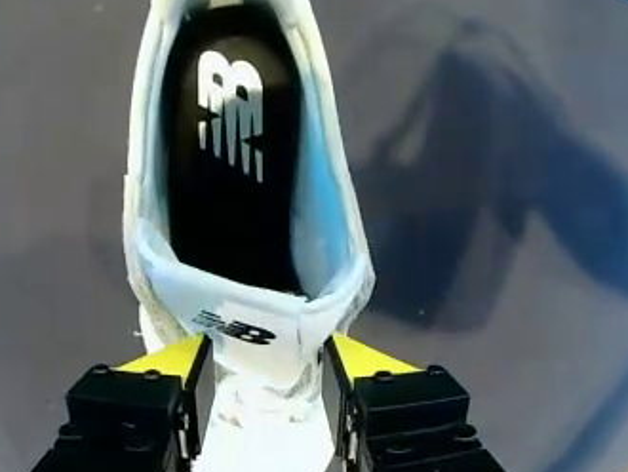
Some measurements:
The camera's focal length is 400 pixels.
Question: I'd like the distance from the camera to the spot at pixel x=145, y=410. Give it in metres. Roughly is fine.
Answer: 0.08 metres

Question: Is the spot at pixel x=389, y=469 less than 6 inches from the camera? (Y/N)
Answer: Y

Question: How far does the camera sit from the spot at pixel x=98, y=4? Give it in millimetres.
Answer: 180 millimetres

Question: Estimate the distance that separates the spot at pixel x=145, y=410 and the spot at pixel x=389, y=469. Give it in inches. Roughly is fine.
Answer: 2 inches

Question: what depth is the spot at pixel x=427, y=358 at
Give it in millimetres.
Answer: 267 millimetres

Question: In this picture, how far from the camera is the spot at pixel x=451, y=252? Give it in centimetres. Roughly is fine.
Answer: 25 centimetres

